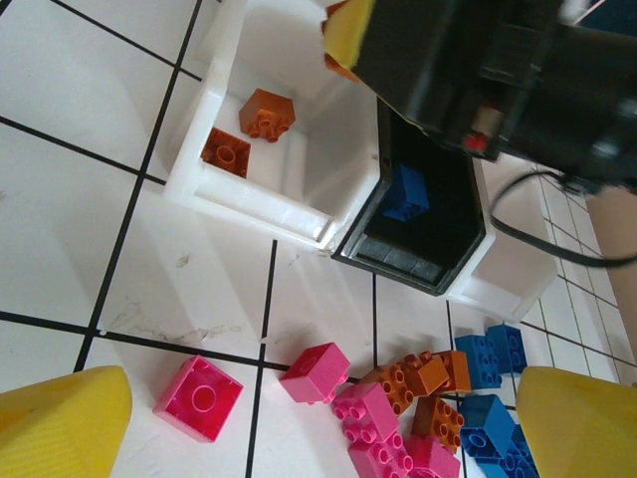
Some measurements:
Does sliding the blue brick at (476, 346) across to the pink brick at (313, 377) bring it closer to the camera or take it farther from the camera?
Answer:
Closer.
To reach the pink brick at (313, 377), which vertical direction in the picture must the magenta brick at (434, 462) travel?
Answer:
Up.
To end up at the pink brick at (313, 377), should the magenta brick at (434, 462) be nudged left or right?
Answer:
Left.
Which way must the blue brick at (476, 346) move to reach the pink brick at (313, 377), left or right?
Answer:
Left.
Up or down in the image: which way must the blue brick at (476, 346) move to reach the magenta brick at (434, 462)?
Answer:
Down.
